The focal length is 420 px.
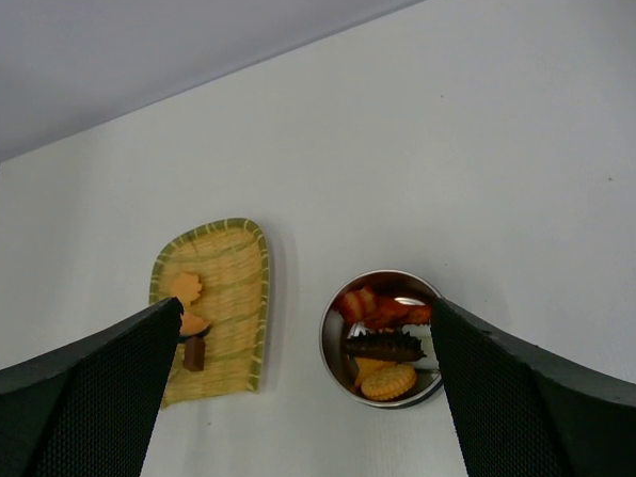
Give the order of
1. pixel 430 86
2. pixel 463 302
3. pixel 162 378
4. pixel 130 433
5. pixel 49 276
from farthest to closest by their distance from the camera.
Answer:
pixel 49 276, pixel 430 86, pixel 463 302, pixel 162 378, pixel 130 433

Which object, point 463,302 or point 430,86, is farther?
point 430,86

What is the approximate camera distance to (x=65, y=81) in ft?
2.362

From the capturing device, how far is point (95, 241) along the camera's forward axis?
25.68 inches

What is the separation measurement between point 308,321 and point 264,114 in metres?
0.328

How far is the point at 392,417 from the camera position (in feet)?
1.267

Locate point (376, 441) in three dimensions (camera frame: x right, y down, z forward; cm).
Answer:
(5.4, 18.8, 38.3)

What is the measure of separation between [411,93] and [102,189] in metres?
0.521

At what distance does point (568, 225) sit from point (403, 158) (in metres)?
0.189

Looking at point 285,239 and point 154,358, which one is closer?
point 154,358

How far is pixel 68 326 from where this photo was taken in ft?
1.963

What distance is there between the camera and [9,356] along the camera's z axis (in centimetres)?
62.1

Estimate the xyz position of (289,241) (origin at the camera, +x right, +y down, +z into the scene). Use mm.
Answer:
(-35, 4, 512)

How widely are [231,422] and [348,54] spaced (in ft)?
1.673

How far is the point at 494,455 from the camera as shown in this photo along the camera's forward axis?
0.318 ft

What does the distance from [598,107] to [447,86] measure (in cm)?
16.3

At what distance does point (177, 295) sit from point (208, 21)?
41.9 cm

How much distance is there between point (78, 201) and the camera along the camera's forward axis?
713mm

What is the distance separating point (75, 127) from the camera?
0.819 metres

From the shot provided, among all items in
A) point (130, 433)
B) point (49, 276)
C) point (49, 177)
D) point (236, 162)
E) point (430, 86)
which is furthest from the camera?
point (49, 177)

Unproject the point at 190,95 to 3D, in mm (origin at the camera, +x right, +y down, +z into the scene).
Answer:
(-218, -244, 712)

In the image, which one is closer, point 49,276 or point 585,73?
point 585,73

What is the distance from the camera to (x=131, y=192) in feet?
2.187
